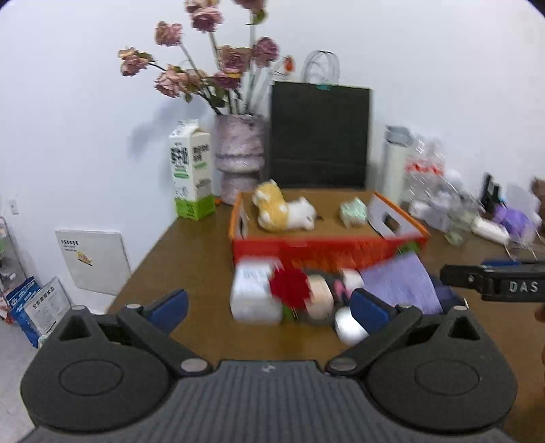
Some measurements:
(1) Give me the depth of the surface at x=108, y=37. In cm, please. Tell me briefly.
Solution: The camera sees the surface at x=108, y=37 at a depth of 54.1 centimetres.
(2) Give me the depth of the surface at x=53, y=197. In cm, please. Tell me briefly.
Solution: The camera sees the surface at x=53, y=197 at a depth of 80.4 centimetres.
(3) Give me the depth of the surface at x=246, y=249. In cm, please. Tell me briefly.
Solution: The camera sees the surface at x=246, y=249 at a depth of 35.6 centimetres.
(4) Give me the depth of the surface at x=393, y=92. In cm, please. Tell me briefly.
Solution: The camera sees the surface at x=393, y=92 at a depth of 60.8 centimetres.
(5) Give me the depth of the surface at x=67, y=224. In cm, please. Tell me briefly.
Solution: The camera sees the surface at x=67, y=224 at a depth of 85.7 centimetres.
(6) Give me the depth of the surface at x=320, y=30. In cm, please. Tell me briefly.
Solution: The camera sees the surface at x=320, y=30 at a depth of 54.5 centimetres.
